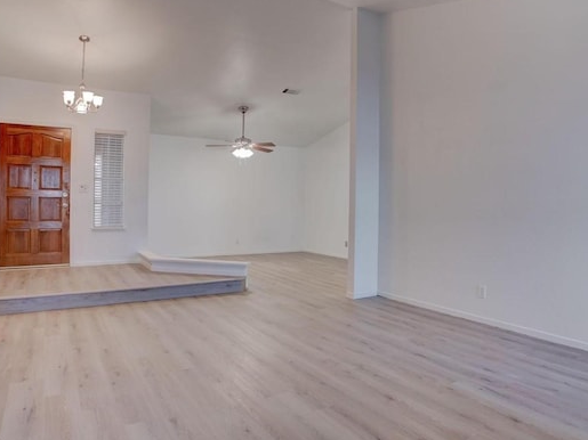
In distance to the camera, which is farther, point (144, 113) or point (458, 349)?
point (144, 113)

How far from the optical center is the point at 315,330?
391 centimetres

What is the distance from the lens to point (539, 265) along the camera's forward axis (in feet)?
12.0

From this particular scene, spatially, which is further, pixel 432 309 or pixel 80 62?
pixel 80 62

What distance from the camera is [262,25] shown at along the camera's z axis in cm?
503

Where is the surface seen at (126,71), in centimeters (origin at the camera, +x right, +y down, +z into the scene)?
(-240, -213, 590)

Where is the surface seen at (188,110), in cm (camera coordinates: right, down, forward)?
(-194, -204, 764)

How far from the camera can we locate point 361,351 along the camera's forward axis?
131 inches

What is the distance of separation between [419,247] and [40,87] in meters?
5.89

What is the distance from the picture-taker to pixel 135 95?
22.2ft

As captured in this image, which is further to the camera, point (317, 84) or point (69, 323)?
point (317, 84)

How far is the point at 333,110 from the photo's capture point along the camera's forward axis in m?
8.32

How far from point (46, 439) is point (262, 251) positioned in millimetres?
8184

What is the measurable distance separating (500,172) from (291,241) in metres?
7.07

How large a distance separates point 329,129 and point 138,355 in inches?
291

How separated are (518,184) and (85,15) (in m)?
4.78

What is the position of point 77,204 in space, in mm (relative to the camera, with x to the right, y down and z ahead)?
(-3377, -242, 6464)

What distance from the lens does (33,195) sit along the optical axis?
244 inches

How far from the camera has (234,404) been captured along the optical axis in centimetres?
244

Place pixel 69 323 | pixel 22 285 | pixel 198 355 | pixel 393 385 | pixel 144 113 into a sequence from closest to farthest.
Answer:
pixel 393 385, pixel 198 355, pixel 69 323, pixel 22 285, pixel 144 113

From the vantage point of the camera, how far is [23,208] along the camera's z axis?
20.2ft

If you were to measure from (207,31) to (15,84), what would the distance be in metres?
3.16

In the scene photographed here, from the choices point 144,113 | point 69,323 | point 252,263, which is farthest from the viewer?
point 252,263
